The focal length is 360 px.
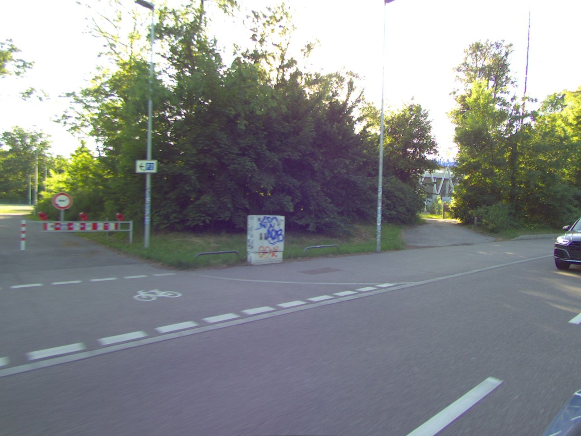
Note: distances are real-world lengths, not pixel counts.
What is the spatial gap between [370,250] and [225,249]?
598cm

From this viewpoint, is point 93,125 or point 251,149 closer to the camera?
point 251,149

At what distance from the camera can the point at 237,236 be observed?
15235 millimetres

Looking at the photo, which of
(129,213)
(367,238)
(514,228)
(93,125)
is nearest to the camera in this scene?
(129,213)

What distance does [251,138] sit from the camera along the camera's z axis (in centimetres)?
1562

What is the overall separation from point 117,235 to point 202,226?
421cm

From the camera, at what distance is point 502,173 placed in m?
28.5

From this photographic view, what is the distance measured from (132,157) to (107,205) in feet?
29.1

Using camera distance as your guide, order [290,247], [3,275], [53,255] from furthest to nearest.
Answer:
[290,247] → [53,255] → [3,275]

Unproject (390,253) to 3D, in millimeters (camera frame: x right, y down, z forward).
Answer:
(3963, 1330, 14214)

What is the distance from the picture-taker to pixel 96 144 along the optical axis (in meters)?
25.1

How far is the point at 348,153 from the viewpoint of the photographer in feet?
63.9

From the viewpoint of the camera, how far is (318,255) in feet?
42.5

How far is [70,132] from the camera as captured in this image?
3972 cm

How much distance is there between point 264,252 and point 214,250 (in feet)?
6.38

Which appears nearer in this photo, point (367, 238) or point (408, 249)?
point (408, 249)

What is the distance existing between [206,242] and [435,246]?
35.3 ft

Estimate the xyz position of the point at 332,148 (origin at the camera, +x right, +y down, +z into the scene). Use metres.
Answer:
(2.20, -3.51, 18.96)

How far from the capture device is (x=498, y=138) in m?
27.6

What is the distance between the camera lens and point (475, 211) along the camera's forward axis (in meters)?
29.0

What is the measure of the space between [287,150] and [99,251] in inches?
324

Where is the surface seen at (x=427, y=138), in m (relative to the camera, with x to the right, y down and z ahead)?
(11.62, -6.46, 30.26)

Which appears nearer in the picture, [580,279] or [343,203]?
[580,279]
